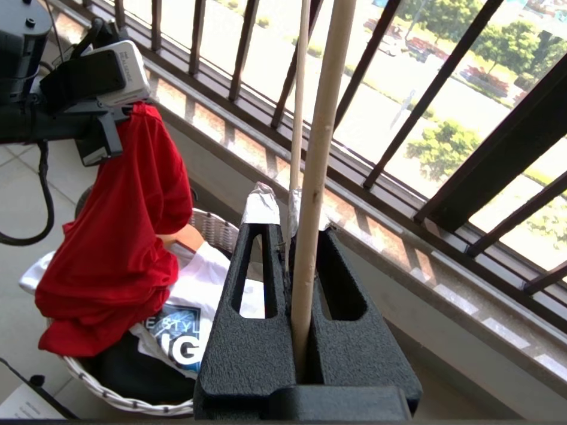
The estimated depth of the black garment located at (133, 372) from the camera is 0.553 metres.
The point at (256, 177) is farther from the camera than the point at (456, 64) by 0.277 metres.
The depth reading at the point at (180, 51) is 0.980 metres.
